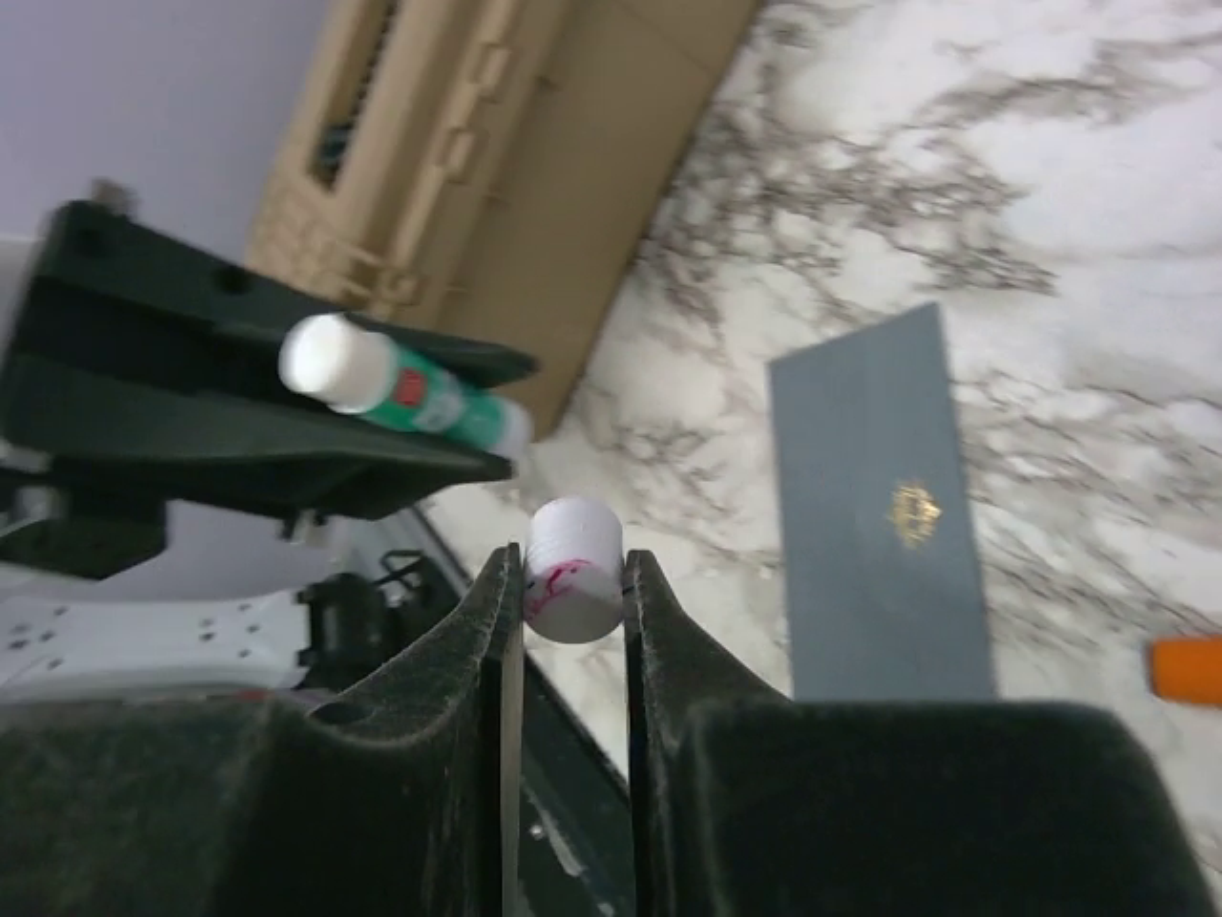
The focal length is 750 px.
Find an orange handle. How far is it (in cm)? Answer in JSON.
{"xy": [1186, 667], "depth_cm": 27.4}
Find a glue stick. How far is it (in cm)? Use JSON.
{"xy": [340, 363], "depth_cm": 16.0}
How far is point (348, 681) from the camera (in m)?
0.57
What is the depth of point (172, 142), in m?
0.63
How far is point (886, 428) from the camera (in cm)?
40.3
